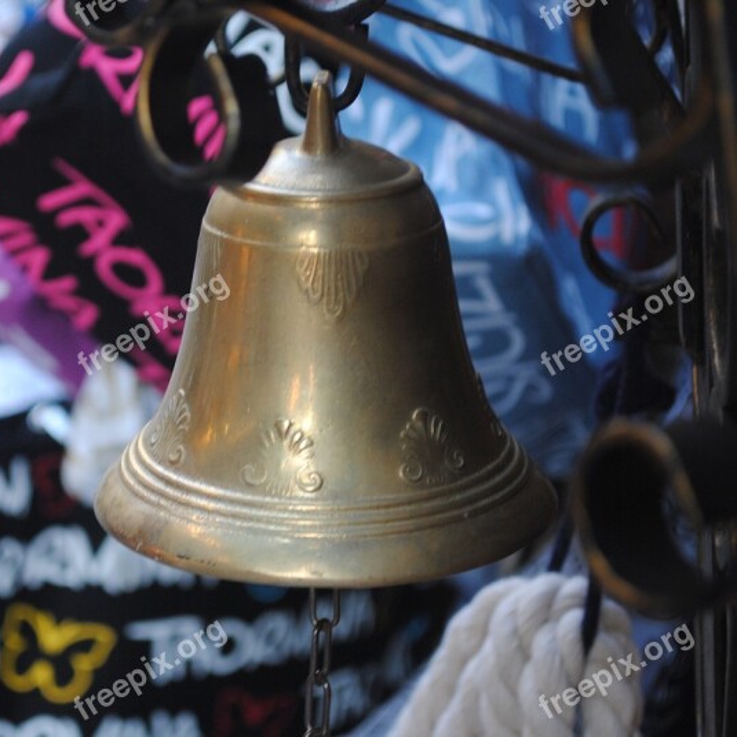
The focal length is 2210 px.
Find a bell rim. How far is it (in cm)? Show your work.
Location: (318, 548)
Endpoints: (108, 532), (550, 524)
Size in pixels = sqrt((550 - 108)**2 + (532 - 524)**2) = 442 px
Real size ~ 14.2 cm
Distance from the camera = focal length * real size / size in pixels = 2210 * 14.2 / 442 = 71.0 cm
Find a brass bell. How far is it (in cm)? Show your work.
Location: (327, 391)
Endpoints: (323, 586), (327, 77)
Size in pixels = sqrt((327 - 323)**2 + (586 - 77)**2) = 509 px
Real size ~ 16.8 cm
Distance from the camera = focal length * real size / size in pixels = 2210 * 16.8 / 509 = 72.9 cm
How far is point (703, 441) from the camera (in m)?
0.539
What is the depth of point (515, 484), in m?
0.747
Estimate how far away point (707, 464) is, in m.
0.535
